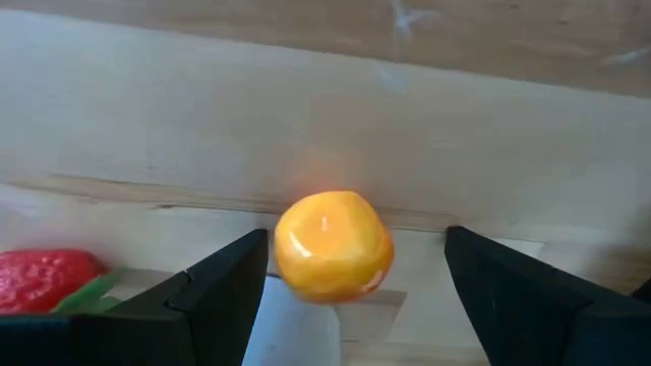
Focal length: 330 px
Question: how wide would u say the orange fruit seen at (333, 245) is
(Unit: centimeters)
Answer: That'd be about 3.0 centimeters.

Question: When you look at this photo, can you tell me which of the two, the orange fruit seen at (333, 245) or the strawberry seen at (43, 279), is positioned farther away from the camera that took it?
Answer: The strawberry.

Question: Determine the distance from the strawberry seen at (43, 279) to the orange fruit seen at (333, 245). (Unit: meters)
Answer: Estimated: 0.091 meters.

